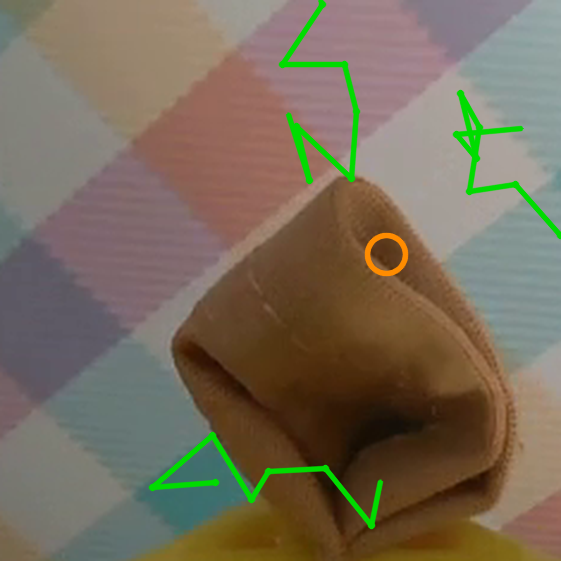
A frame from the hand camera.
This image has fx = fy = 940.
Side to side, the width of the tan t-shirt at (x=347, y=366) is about 0.024 m.
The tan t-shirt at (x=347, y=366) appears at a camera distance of 0.078 m.
